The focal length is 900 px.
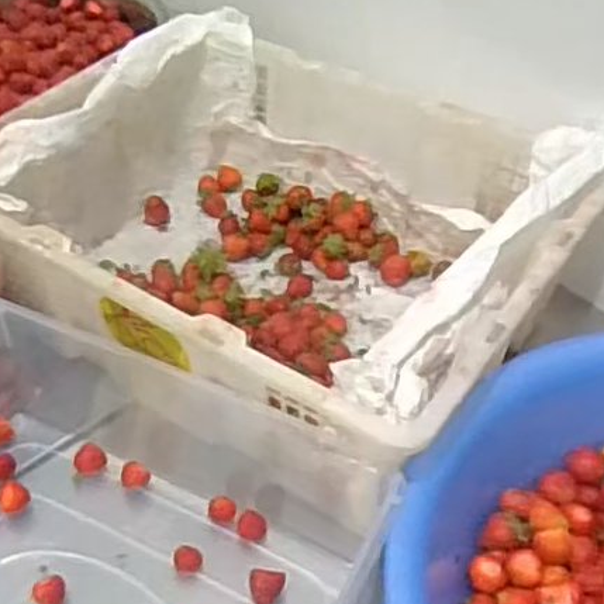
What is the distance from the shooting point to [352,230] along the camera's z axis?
2.880ft

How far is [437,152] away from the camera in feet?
2.700

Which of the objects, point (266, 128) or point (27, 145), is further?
point (266, 128)

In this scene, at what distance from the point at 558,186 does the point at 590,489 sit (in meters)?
0.223

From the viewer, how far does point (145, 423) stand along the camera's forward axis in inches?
29.04

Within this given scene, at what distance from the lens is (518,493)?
639 millimetres

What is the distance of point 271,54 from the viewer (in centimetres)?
87.2

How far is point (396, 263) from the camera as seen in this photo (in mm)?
855

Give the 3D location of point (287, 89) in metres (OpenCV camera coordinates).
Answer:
(-0.014, -0.208, 0.881)

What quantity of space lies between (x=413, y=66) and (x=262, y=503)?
2.446ft

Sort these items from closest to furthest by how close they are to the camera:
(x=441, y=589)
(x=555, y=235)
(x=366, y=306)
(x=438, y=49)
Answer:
1. (x=441, y=589)
2. (x=555, y=235)
3. (x=366, y=306)
4. (x=438, y=49)

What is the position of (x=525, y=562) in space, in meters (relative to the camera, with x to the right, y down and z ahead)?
(0.147, 0.171, 0.599)

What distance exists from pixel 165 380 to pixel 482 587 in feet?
0.966

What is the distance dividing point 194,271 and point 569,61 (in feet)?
1.875

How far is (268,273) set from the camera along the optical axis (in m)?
0.862

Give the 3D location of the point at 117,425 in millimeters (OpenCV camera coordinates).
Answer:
(-153, 103, 745)

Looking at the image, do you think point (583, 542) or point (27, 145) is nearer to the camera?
point (583, 542)

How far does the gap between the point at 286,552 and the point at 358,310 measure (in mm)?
249

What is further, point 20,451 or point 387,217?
point 387,217

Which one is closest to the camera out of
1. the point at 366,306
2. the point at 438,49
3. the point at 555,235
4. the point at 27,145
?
the point at 555,235

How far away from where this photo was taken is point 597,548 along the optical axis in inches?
24.86

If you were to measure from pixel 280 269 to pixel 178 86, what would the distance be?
0.219 m

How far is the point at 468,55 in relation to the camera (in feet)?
3.888
